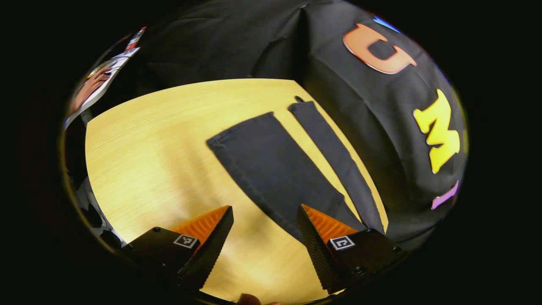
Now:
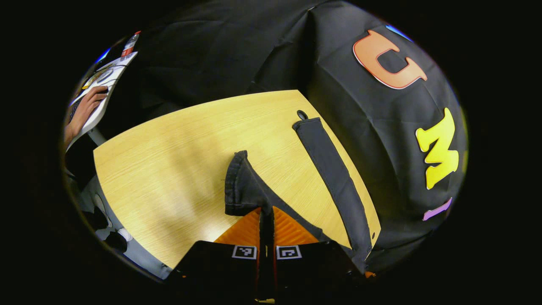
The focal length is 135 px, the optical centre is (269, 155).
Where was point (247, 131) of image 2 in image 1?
[249, 105]
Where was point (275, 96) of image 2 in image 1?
[272, 83]
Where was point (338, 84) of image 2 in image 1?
[333, 73]
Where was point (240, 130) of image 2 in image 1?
[241, 104]
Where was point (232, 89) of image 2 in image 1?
hidden
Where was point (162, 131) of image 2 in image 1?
[159, 99]
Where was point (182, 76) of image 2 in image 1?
[179, 68]
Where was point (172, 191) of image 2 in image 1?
[157, 159]
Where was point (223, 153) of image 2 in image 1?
[223, 121]
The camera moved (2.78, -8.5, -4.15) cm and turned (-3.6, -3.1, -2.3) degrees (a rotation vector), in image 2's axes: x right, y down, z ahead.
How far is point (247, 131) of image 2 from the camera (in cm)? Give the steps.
Match in image 1: (249, 105)
Lens distortion: too large to triangulate
Estimated depth ≈ 33.8 cm
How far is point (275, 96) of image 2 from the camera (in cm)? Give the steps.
Match in image 1: (272, 83)
Lens distortion: too large to triangulate
Estimated depth ≈ 45.8 cm
